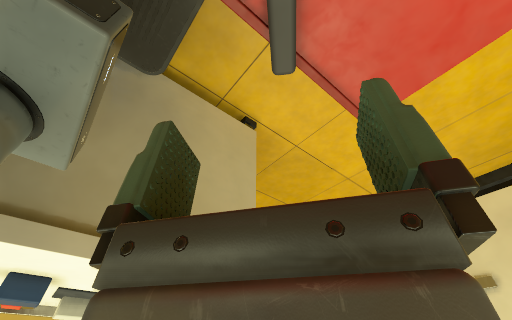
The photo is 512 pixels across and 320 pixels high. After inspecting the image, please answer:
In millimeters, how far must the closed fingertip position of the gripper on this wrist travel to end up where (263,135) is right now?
1297

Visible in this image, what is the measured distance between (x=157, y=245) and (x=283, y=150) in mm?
1467

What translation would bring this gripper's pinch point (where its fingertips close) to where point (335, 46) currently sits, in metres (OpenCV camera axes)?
(0.089, -0.119, 0.152)

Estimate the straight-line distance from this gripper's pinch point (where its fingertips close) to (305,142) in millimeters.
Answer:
1370

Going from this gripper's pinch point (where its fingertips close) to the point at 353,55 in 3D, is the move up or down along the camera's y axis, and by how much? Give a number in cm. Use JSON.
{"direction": "up", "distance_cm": 11.2}

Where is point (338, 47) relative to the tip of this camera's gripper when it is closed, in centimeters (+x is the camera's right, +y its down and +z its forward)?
(9.3, -11.8, 15.3)

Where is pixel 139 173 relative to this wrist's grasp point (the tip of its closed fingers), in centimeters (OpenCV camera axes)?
(-5.6, 2.3, -2.8)

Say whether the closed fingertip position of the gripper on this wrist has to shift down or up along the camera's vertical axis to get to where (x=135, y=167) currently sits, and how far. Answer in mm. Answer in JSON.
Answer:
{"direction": "down", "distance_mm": 20}

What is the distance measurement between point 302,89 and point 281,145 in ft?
1.336

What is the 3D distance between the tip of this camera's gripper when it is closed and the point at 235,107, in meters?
1.172

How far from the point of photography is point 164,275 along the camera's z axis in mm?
63

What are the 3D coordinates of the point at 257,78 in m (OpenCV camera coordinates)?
(0.007, -0.391, 1.136)

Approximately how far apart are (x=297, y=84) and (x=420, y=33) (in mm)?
917

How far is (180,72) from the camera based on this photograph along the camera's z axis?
3.658ft

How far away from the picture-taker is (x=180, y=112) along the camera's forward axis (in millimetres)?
976

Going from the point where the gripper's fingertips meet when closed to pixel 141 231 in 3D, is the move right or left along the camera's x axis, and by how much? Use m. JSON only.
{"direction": "left", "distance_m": 0.042}

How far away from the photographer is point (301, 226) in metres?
0.063

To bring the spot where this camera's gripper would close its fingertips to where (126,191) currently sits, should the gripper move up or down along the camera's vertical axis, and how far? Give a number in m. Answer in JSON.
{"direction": "down", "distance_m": 0.030}

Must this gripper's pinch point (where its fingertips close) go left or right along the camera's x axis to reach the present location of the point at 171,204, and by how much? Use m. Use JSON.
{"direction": "left", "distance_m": 0.046}

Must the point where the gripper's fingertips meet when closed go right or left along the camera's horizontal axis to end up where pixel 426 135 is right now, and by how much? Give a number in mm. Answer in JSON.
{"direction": "right", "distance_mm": 51}
